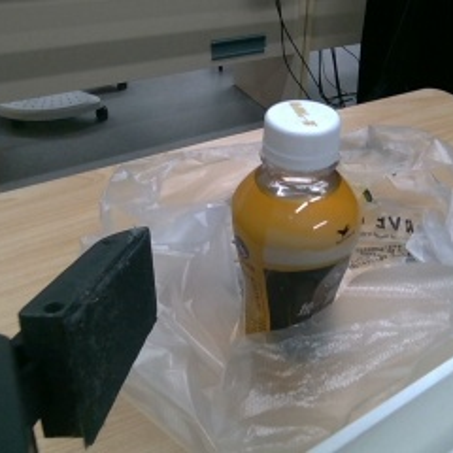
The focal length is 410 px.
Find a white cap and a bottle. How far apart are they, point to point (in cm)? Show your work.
White cap: at (302, 121), depth ≈ 15.3 cm
Bottle: at (293, 201), depth ≈ 16.3 cm
Difference across the image ≈ 2.9 cm
Depth difference = 16.3 - 15.3 = 1.0 cm
Total distance = √(difference across the image² + depth difference²) = √(2.9² + 1.0²) = 3.1 cm
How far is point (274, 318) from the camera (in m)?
0.19
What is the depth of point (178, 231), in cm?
25.3
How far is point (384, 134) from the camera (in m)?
0.31
